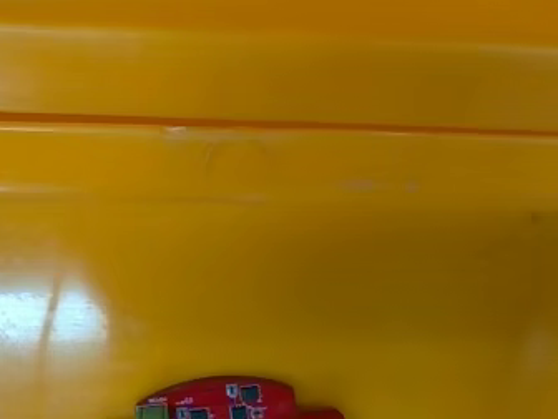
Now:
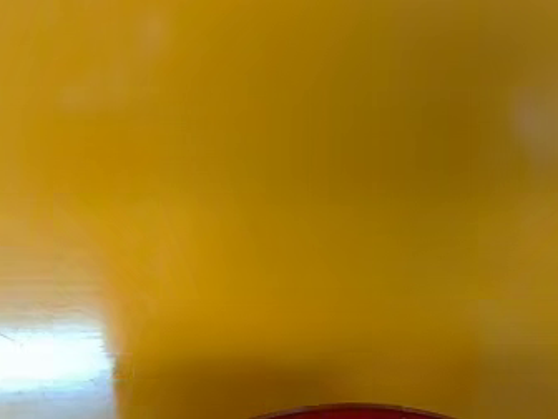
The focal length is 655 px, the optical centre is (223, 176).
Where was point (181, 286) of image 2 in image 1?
[112, 377]
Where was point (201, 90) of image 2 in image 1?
[124, 288]
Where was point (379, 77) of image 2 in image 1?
[217, 285]
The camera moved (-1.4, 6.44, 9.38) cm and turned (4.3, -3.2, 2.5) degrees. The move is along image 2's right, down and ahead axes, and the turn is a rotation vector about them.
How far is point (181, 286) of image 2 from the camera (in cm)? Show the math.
Match in image 1: (112, 377)
Lens distortion: small
Corrected for the turn = (112, 377) rotated by (-4.3, 3.2, -2.5) degrees = (157, 434)
Parallax in y = 434 − 286 = 148 px
Pixels from centre = 434 − 176 = 258 px
Depth = (focal length × move down − pixels from centre × move ahead) ÷ parallax = (655 × 6.44 − 258 × 9.38) ÷ 148 = (4218.2 − 2420.04) ÷ 148 = 1798.16 ÷ 148 = 12.1 cm
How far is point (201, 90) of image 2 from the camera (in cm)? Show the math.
Match in image 1: (124, 288)
Lens distortion: small
Corrected for the turn = (124, 288) rotated by (-4.3, 3.2, -2.5) degrees = (166, 342)
Parallax in y = 342 − 90 = 252 px
Pixels from centre = 342 − 176 = 166 px
Depth = (focal length × move down − pixels from centre × move ahead) ÷ parallax = (655 × 6.44 − 166 × 9.38) ÷ 252 = (4218.2 − 1557.08) ÷ 252 = 2661.12 ÷ 252 = 10.6 cm
